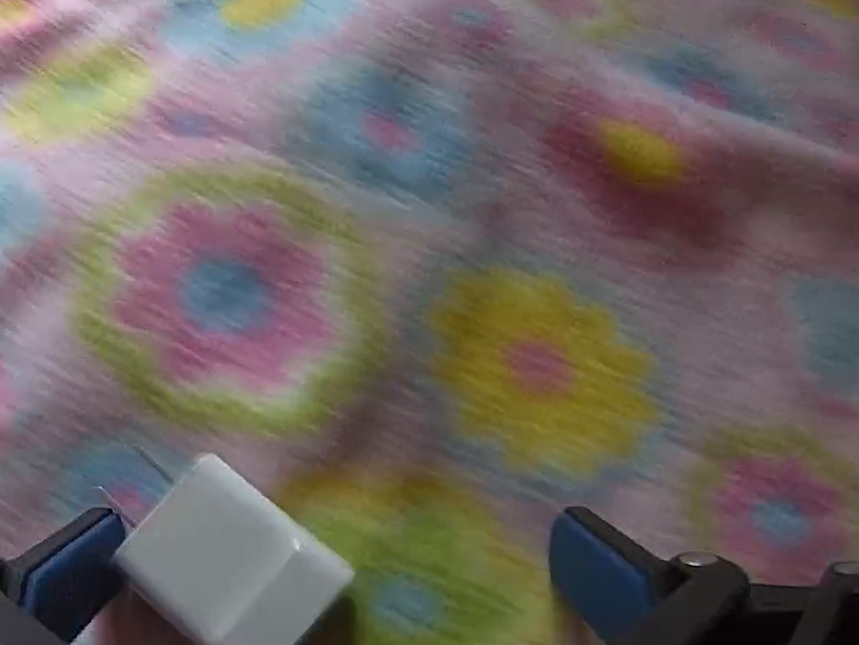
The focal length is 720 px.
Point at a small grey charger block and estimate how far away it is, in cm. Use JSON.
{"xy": [238, 580], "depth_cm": 12.5}
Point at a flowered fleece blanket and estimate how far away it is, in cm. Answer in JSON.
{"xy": [433, 131], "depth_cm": 18.7}
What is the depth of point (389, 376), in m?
0.164
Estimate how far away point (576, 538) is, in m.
0.129
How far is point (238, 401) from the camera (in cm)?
16.3
